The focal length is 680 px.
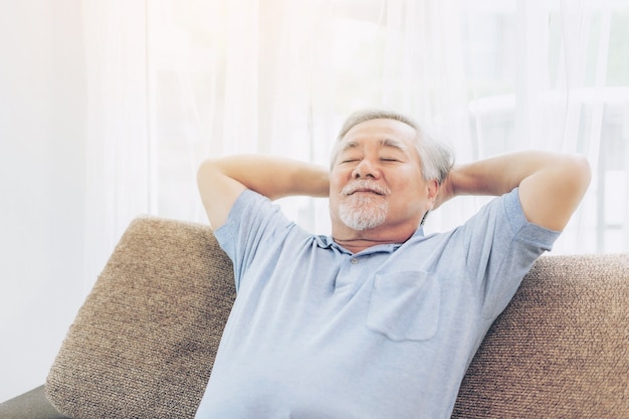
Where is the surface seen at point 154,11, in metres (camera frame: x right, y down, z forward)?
(-0.56, -0.69, 2.38)

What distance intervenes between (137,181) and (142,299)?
89 centimetres

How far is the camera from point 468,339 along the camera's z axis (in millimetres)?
1304

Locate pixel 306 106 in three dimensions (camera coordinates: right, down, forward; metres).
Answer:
(-0.02, -0.32, 2.12)

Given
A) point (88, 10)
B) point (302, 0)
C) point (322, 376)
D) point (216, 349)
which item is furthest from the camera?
point (88, 10)

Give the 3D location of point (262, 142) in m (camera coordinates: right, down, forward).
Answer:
(-0.18, -0.23, 2.32)

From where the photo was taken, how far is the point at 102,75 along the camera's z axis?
8.07ft

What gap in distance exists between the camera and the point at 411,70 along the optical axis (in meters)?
1.91

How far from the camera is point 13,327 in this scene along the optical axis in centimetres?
270

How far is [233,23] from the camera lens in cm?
220

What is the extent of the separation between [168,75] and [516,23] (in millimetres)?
1211

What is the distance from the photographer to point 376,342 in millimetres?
1303

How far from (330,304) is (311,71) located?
2.98ft

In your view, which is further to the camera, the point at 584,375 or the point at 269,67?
the point at 269,67

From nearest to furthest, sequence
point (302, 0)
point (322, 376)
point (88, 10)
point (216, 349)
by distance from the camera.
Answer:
point (322, 376) → point (216, 349) → point (302, 0) → point (88, 10)

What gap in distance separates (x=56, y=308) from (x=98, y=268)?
404 mm

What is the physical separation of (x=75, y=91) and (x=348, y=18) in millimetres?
1234

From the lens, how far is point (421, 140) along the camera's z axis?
163cm

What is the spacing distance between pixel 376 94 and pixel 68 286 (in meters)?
1.53

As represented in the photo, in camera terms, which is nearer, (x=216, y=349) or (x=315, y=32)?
(x=216, y=349)

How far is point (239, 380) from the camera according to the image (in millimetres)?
1324

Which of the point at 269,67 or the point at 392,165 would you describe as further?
the point at 269,67

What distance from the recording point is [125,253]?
1.73 meters
